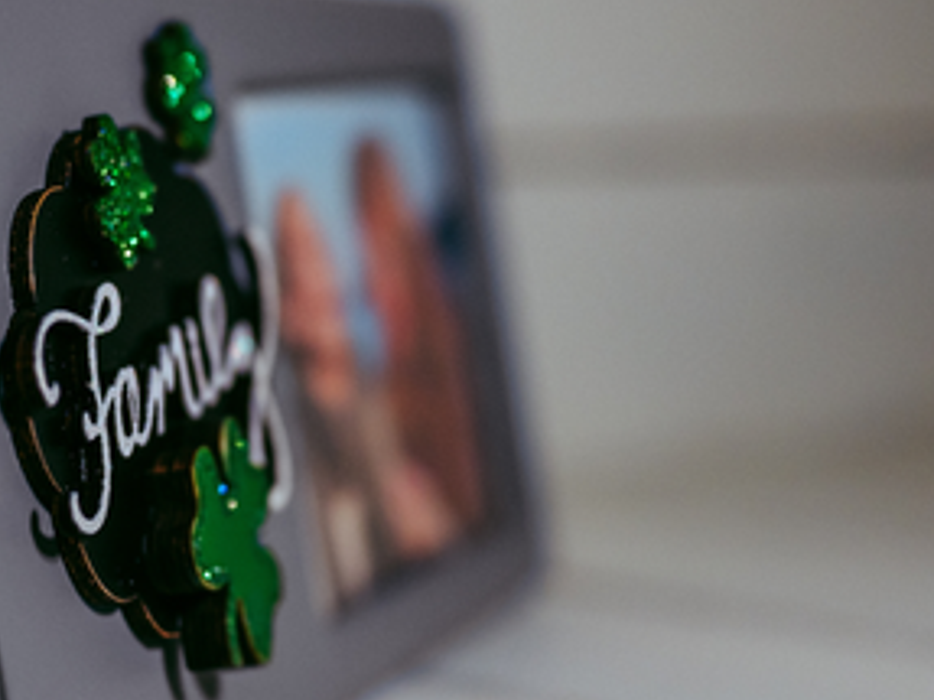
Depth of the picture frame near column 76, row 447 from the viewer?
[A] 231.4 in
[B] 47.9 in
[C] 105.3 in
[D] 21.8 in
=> D
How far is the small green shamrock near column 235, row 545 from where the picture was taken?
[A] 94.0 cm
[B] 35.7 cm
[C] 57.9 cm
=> C
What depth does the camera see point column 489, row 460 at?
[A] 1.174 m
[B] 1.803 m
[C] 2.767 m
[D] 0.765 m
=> D
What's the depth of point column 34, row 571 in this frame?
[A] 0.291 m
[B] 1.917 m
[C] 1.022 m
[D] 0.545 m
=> D
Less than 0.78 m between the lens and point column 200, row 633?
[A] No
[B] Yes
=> B
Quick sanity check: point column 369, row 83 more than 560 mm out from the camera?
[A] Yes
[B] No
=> A
